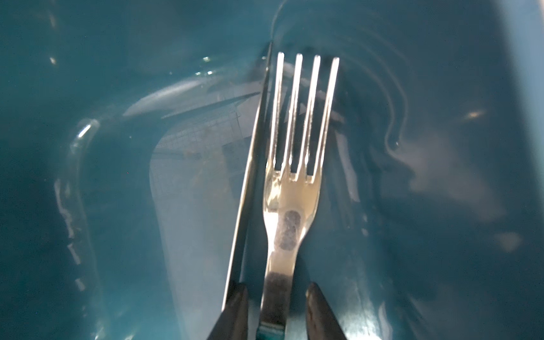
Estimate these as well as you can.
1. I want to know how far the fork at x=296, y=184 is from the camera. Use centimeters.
9.7 centimeters
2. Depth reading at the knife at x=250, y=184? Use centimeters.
9.9 centimeters
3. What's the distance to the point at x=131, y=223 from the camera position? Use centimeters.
10.7 centimeters
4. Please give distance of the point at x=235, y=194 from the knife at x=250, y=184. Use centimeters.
0.8 centimeters
